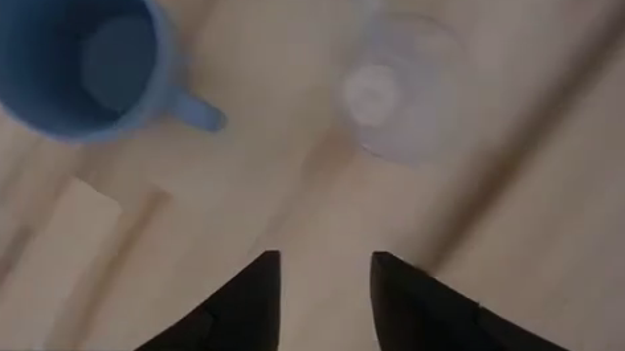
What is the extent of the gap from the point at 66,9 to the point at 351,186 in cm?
20.7

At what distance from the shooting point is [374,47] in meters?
0.299

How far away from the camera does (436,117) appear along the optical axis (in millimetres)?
311

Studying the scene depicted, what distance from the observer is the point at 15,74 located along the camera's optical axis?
20.6cm

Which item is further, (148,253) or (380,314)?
(148,253)

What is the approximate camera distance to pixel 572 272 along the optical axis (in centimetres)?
29.5

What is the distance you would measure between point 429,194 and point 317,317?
0.414 feet

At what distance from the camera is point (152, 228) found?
11.91 inches

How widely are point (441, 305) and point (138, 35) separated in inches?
10.72

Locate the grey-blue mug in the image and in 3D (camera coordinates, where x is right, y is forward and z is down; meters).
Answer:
[73,44], at (-0.148, 0.260, -0.081)

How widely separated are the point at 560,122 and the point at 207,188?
0.236 m

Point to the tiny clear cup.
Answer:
(400, 90)

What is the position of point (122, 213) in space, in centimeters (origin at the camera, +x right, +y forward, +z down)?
(-13.7, 29.9, 2.8)

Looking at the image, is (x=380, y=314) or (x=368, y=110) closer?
(x=380, y=314)

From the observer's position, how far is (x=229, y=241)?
31.0 cm

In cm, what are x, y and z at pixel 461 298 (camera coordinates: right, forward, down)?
(2.7, 7.8, 2.3)

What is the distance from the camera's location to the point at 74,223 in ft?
0.974

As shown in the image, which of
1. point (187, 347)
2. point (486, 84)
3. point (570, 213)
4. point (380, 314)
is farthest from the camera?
point (486, 84)

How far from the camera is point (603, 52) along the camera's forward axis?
12.41 inches
